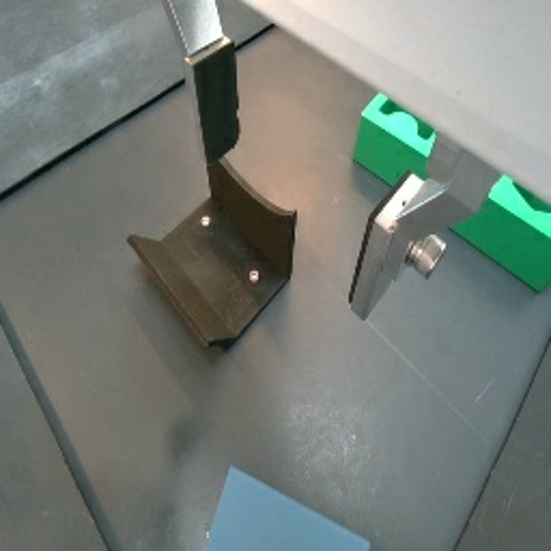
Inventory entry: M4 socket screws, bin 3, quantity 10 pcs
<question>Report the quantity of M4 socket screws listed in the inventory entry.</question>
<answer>The entry lists 10 pcs of M4 socket screws.</answer>
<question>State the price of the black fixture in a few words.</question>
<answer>Can't tell from the photo.</answer>
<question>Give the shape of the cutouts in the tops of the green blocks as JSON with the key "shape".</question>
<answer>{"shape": "curved"}</answer>
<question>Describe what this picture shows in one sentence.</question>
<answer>Two metal gripper fingers are held above a dark grey work surface with a black bracket-like fixture, green blocks with curved cutouts and a flat blue piece at the bottom edge.</answer>
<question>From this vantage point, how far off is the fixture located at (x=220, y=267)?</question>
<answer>340mm.</answer>
